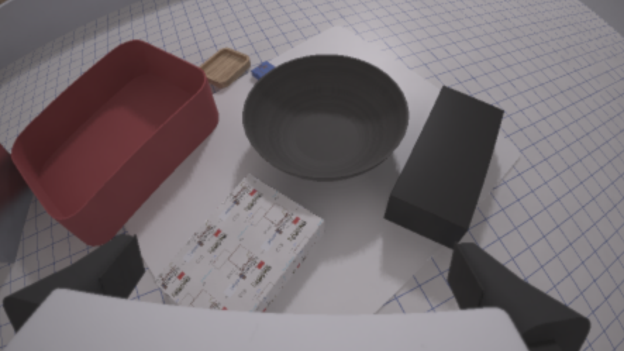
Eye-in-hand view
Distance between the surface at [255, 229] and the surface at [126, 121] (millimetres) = 290
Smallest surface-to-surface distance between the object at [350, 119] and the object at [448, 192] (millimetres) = 15
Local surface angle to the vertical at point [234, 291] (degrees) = 90
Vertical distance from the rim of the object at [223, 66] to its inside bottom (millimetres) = 8
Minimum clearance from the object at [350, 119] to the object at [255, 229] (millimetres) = 20
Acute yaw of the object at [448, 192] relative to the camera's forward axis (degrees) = 34
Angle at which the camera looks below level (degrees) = 57
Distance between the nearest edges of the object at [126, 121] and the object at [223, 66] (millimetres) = 31
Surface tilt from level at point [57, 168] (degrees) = 0
